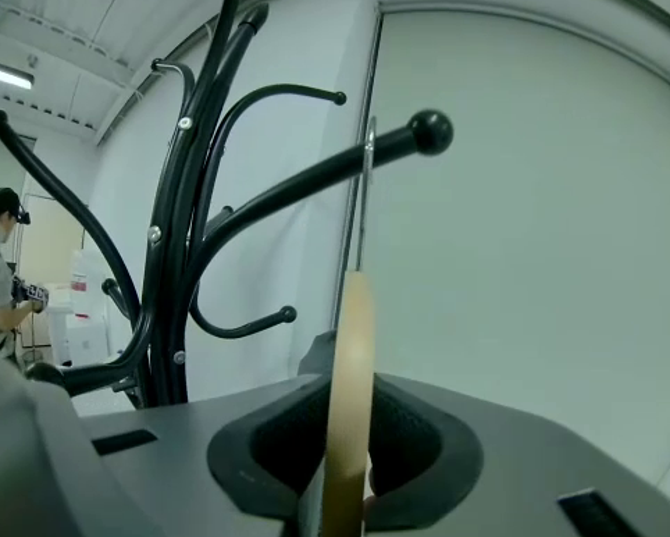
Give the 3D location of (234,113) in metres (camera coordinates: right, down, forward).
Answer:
(-0.099, -0.149, 0.165)

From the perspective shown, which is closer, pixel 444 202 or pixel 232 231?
pixel 232 231

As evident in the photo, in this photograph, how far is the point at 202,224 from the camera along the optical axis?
16.6 cm

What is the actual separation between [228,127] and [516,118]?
0.69 metres

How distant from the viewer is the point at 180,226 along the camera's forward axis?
150mm

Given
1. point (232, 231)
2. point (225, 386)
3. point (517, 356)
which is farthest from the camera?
point (225, 386)

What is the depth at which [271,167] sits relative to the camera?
454 millimetres

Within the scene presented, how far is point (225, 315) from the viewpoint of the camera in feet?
1.60

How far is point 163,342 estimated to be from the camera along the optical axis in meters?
0.14

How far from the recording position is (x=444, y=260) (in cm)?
45.8

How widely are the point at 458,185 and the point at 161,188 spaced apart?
55.9 centimetres

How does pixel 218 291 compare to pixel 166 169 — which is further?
pixel 218 291

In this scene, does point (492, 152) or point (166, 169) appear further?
point (492, 152)

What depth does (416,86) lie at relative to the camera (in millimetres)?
485

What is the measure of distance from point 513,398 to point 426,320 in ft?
1.03

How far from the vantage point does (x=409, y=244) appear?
48.8 cm

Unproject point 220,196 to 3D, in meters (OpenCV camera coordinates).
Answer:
(-0.303, -0.187, 0.502)

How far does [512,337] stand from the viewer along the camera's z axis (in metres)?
0.39

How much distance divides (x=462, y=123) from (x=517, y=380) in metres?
0.68

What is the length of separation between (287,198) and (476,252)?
1.565 feet

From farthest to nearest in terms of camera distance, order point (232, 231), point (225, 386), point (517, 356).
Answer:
point (225, 386), point (517, 356), point (232, 231)

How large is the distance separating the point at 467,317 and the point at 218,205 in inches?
26.72

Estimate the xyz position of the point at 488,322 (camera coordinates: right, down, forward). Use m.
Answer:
(0.358, 0.127, 0.413)
